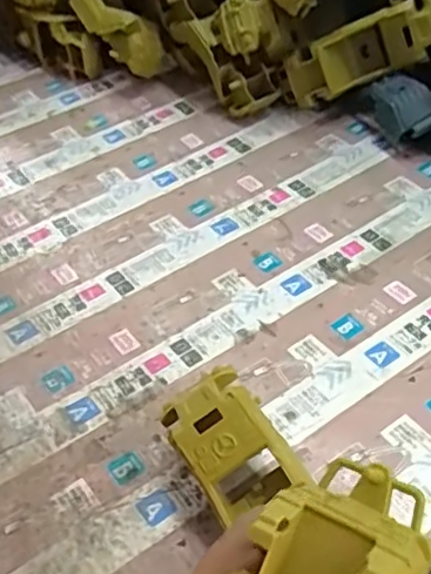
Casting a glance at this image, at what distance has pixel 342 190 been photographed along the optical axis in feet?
2.021

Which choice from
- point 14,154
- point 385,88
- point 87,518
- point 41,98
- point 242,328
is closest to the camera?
point 87,518

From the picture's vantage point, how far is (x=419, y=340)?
1.567 feet

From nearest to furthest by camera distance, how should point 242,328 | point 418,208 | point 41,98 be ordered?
1. point 242,328
2. point 418,208
3. point 41,98

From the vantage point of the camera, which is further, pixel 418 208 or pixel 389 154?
pixel 389 154

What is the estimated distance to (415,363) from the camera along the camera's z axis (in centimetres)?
46.2

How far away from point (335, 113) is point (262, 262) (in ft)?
0.782

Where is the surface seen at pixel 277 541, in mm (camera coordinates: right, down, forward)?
(19, 80, 202)

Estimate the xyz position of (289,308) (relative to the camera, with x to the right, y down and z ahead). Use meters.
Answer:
(0.057, 0.017, 0.517)

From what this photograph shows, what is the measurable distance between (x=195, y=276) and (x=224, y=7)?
29.3cm

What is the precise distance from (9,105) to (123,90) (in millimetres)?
124

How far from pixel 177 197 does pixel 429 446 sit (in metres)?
0.333

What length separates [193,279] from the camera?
54.7cm

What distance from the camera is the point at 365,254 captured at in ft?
1.811

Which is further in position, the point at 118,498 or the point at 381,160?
the point at 381,160

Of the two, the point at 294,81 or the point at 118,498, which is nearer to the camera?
the point at 118,498

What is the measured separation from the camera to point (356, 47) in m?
0.690

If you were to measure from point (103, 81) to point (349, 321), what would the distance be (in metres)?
0.455

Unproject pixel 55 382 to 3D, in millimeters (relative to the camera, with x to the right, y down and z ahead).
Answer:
(-113, 69, 484)

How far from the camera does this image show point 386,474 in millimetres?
217

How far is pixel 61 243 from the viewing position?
1.972ft

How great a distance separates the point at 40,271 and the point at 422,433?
33.7cm

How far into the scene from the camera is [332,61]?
0.678 metres
